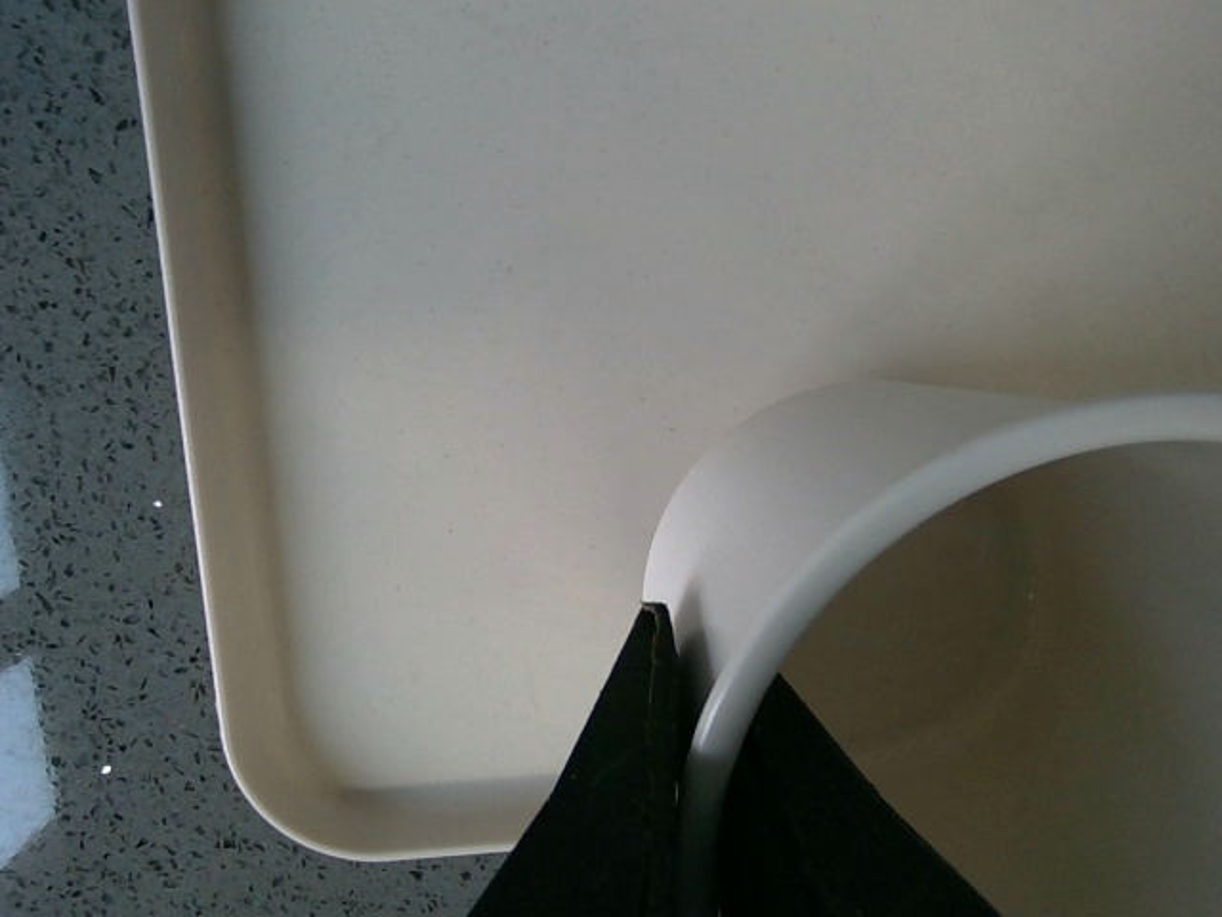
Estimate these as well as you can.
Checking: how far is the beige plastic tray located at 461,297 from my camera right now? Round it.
Estimated at 0.17 m.

